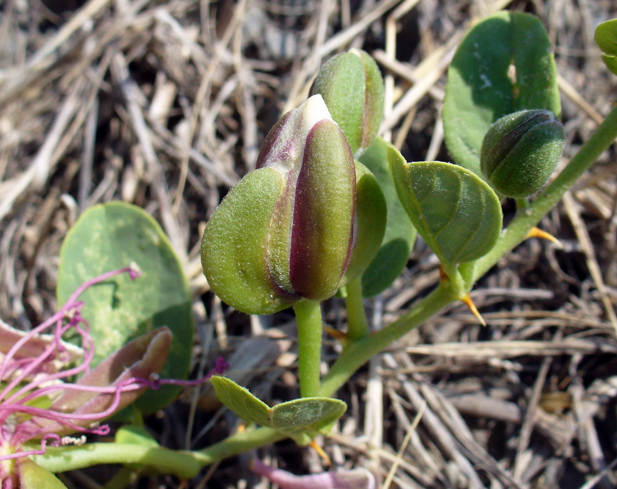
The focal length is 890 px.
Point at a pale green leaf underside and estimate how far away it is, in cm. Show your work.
Location: (128, 296)
Endpoints: (91, 207), (176, 394)
Size in pixels = √((176 − 91)² + (394 − 207)²) = 205 px
Actual size ≈ 2.9 cm
Depth = focal length × actual size / size in pixels = 890 × 2.9 / 205 = 12.6 cm
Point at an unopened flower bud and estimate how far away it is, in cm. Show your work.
Location: (285, 217)
Endpoints: (246, 311), (329, 115)
Size in pixels = √((329 − 246)² + (311 − 115)²) = 213 px
Actual size ≈ 2.2 cm
Depth = focal length × actual size / size in pixels = 890 × 2.2 / 213 = 9.2 cm
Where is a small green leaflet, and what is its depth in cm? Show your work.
Location: (394, 226)
Endpoints: (382, 138), (388, 286)
Size in pixels = √((388 − 382)² + (286 − 138)²) = 148 px
Actual size ≈ 1.9 cm
Depth = focal length × actual size / size in pixels = 890 × 1.9 / 148 = 11.4 cm
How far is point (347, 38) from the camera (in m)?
0.166
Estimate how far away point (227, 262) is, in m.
0.094
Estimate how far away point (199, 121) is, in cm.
16.8
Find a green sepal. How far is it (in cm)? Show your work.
Location: (321, 214)
Endpoints: (314, 299), (330, 120)
Size in pixels = √((330 − 314)² + (299 − 120)²) = 180 px
Actual size ≈ 1.8 cm
Depth = focal length × actual size / size in pixels = 890 × 1.8 / 180 = 8.9 cm
